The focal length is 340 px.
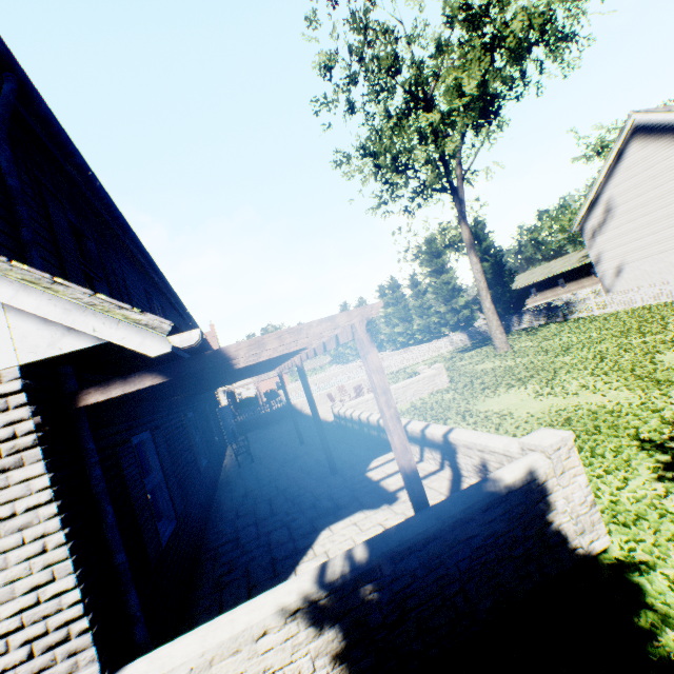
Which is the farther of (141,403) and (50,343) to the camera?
(141,403)

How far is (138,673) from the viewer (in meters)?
2.72

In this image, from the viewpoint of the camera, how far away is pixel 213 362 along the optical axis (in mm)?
3486

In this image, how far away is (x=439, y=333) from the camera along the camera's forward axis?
1831 inches

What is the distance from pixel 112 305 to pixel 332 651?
12.0 ft

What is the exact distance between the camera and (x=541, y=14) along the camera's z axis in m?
15.0

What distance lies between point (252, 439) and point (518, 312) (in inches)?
1154

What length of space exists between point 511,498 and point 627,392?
7044mm

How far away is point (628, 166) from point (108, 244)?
26.4 m

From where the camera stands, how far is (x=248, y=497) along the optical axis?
28.9ft

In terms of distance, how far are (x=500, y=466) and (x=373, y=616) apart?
278cm

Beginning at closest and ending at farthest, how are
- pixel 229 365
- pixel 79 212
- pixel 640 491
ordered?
pixel 229 365 → pixel 640 491 → pixel 79 212

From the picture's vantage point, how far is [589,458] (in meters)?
6.16

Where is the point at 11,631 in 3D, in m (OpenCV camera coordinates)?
(-2.47, 2.23, 2.55)

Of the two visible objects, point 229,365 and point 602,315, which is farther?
point 602,315

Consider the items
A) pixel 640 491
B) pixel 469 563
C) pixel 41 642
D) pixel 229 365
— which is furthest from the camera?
pixel 640 491

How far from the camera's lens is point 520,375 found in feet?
41.7

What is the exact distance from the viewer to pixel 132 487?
4.23 m

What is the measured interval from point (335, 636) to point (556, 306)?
27.8 m

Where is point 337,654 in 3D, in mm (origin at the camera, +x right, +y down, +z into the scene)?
(5, 2902, 3080)

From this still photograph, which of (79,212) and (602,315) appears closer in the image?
(79,212)

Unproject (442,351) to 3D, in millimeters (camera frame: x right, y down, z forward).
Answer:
(9594, 1289, 30547)

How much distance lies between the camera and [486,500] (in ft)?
12.1
